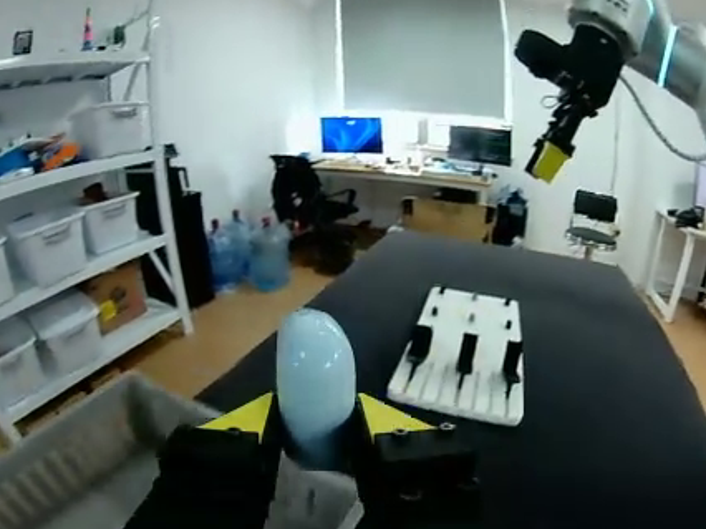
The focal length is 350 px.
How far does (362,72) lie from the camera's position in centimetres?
292.3

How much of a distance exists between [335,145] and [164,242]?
197.6 cm

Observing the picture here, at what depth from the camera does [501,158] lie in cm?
252.8

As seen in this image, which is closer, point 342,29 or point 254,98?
point 254,98

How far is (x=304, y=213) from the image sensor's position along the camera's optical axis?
2.478 metres

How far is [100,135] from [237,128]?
142.6cm

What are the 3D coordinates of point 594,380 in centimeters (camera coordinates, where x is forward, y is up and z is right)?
(37.4, -15.4, 33.3)

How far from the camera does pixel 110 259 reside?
1233 millimetres

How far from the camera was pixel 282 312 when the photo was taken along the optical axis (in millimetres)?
2029

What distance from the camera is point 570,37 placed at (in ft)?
6.763

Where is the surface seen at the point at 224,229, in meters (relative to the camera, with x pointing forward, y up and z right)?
(2.194, 0.233, -0.845)

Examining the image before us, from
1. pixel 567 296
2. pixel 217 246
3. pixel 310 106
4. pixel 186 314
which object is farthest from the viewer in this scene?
pixel 310 106

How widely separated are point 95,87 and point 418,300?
188.0cm

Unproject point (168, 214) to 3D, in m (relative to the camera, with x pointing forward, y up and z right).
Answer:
(1.490, 0.241, -0.876)

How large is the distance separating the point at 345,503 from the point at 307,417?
152 mm

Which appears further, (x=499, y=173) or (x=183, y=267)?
(x=499, y=173)

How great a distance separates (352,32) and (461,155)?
1.582 meters

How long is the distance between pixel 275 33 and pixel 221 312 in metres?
2.353

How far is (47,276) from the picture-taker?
3.052ft

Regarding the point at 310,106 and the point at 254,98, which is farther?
the point at 310,106

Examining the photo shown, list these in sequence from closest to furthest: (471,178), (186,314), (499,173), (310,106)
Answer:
(186,314) → (471,178) → (499,173) → (310,106)

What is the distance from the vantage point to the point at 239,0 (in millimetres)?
2033

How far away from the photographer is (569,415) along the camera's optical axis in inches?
12.79
